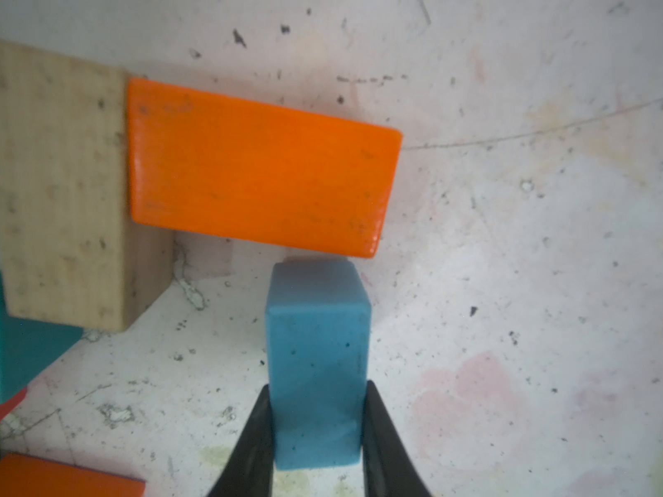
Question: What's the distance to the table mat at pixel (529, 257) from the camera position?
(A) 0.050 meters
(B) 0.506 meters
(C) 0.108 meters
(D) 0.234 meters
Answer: (C)

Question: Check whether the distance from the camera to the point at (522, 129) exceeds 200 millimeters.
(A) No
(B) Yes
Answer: (A)

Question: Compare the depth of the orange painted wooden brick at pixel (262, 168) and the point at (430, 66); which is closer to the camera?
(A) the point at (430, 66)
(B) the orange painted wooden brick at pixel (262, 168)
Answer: (B)

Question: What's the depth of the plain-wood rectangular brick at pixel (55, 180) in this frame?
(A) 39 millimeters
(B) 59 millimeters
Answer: (B)

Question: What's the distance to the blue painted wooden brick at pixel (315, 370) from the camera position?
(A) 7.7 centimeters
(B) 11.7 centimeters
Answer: (A)

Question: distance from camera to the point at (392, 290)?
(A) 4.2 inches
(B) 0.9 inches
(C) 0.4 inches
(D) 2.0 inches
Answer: (A)

